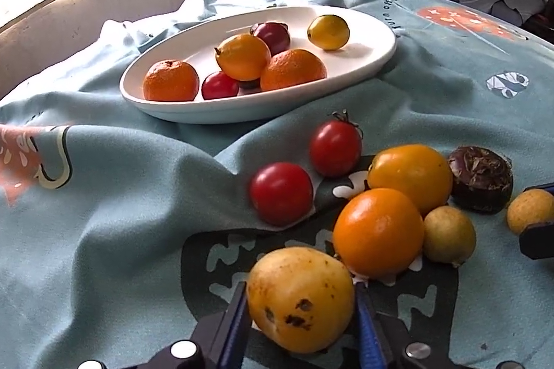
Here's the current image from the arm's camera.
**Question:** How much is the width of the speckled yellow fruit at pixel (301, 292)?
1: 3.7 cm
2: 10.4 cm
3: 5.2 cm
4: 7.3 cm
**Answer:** 1

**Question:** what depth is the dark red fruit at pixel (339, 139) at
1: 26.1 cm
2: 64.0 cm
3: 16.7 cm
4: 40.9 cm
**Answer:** 3

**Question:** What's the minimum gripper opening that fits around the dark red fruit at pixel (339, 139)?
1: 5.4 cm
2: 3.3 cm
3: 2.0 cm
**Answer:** 2

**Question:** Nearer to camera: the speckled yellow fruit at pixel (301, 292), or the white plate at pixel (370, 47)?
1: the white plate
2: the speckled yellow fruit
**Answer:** 2

